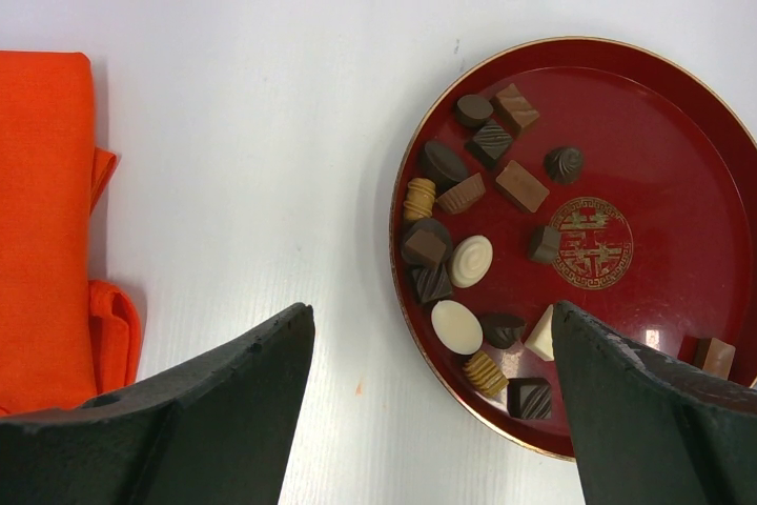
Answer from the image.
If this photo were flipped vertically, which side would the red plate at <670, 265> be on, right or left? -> right
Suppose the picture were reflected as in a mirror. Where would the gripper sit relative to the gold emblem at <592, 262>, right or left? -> right
